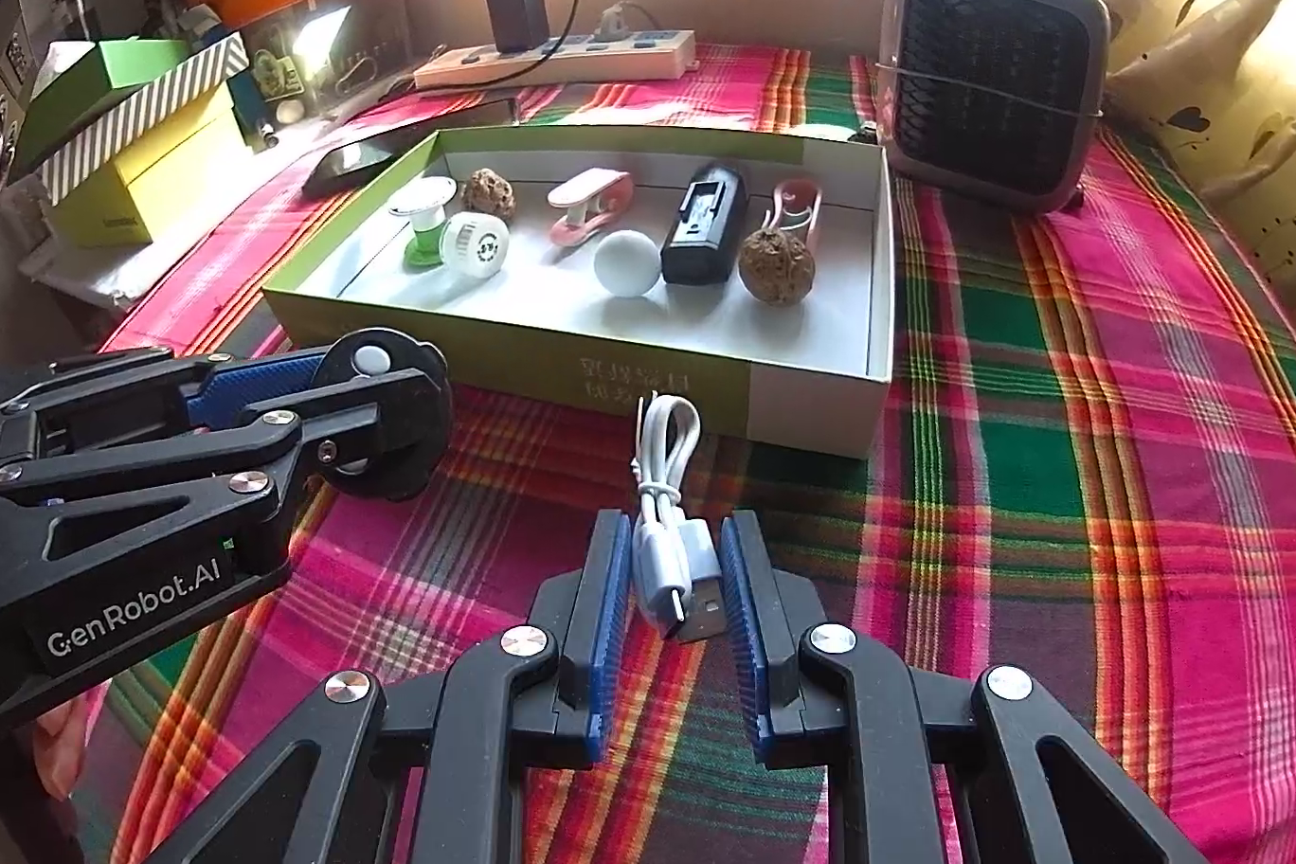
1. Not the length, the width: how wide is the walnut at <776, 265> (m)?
Roughly 0.028 m.
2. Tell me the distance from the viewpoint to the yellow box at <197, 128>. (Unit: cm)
Its depth is about 36.6 cm.
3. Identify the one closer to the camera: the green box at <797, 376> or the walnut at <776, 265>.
The green box is in front.
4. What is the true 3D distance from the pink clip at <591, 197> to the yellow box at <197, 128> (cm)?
I'd say 44.2 cm.
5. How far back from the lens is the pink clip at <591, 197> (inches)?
Estimated at 9.7 in.
